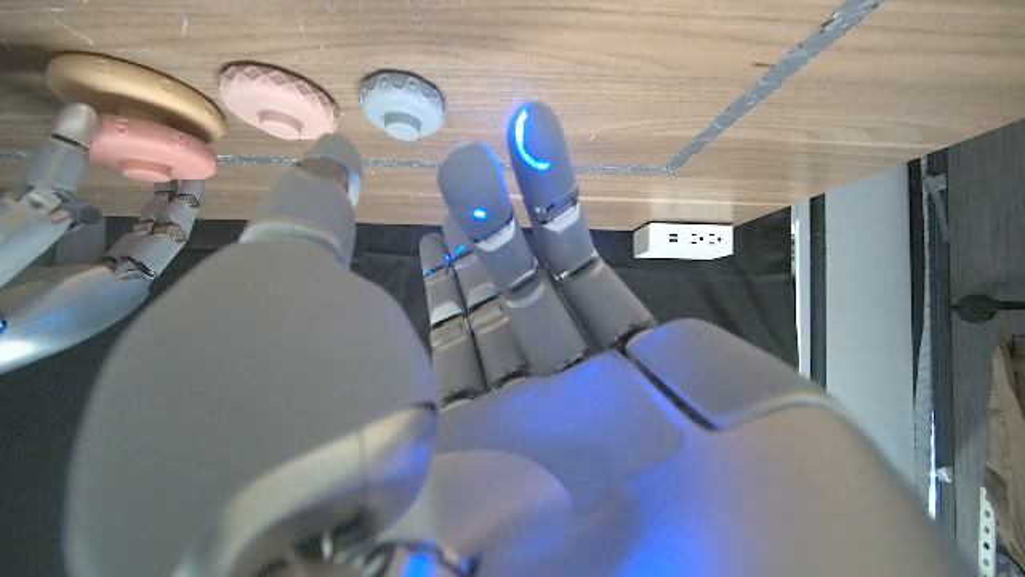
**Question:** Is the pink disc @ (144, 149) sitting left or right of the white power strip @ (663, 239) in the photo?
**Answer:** left

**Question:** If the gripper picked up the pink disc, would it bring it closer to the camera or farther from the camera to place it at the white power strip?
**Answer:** farther

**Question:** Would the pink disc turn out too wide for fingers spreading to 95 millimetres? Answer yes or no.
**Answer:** no

